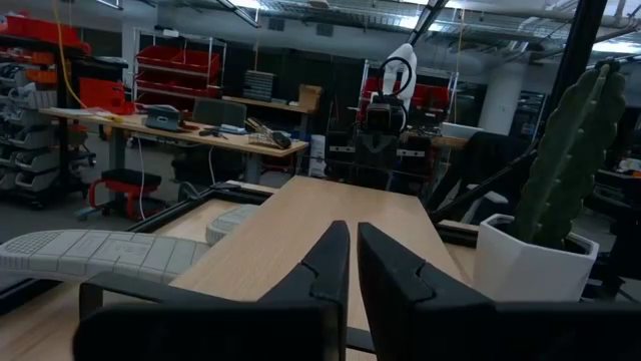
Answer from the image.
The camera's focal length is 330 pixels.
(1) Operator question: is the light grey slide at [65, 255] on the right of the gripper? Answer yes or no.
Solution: No.
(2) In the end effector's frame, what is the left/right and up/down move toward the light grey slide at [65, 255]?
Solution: Left by 28.9 cm, then down by 13.6 cm.
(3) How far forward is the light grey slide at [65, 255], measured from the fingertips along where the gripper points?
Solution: 20.2 cm.
